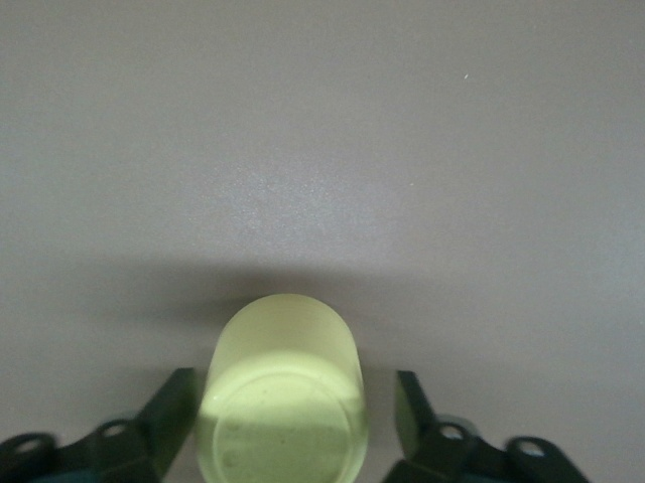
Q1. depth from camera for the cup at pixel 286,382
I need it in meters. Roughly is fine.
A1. I'd estimate 0.12 m.

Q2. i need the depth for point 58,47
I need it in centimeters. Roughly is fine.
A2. Roughly 20 cm.

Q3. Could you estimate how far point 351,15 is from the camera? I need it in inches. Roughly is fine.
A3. Close to 8 in.

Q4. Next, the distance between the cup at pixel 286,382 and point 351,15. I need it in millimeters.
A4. About 193 mm.

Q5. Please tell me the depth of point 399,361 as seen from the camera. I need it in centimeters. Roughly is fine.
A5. It's roughly 21 cm from the lens.

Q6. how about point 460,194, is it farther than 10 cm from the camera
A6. yes

